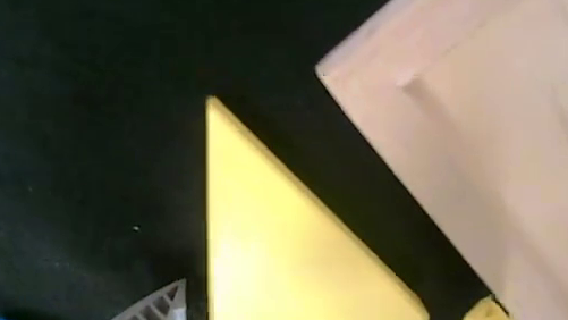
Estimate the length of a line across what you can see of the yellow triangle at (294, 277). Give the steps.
Physical size ≈ 4.0 cm
Endpoints: (208, 279), (396, 276)
Size in the image = √((396 - 208)² + (279 - 276)²) = 188 px
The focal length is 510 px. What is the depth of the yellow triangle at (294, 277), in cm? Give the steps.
Distance from the camera = focal length × physical size / size in the image = 510 × 4.0 / 188 = 10.9 cm
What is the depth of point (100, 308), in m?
0.115
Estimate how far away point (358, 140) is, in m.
0.099
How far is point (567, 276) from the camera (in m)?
0.114
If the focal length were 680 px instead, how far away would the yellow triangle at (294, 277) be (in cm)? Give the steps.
Distance from the camera = focal length × physical size / size in the image = 680 × 4.0 / 188 = 14.5 cm
